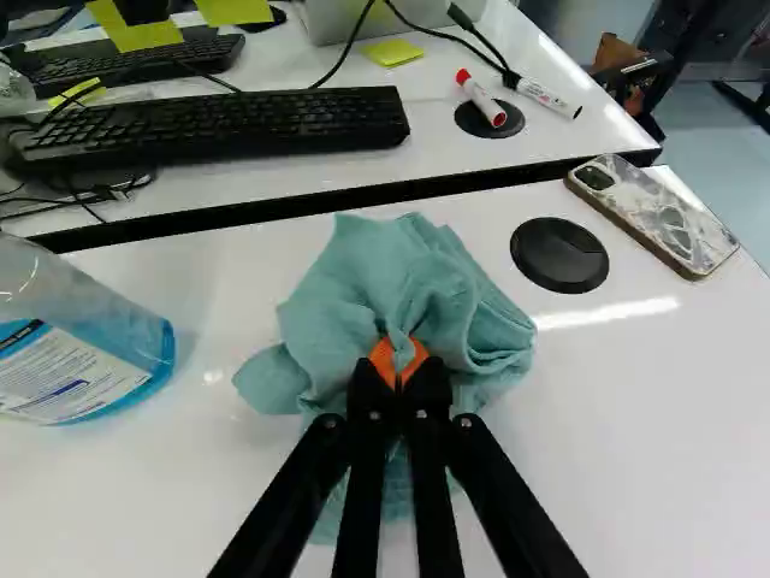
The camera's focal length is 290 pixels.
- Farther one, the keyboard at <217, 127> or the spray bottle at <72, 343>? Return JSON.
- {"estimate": "keyboard"}
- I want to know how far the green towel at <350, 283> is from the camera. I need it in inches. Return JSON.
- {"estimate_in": 6.3}
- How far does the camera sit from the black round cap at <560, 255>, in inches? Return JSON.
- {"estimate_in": 10.6}
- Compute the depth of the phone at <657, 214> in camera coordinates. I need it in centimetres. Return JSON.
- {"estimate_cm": 28.2}
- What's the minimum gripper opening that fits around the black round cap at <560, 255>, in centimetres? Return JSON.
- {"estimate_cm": 9.1}
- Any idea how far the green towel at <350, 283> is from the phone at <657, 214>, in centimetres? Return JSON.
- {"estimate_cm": 32.0}
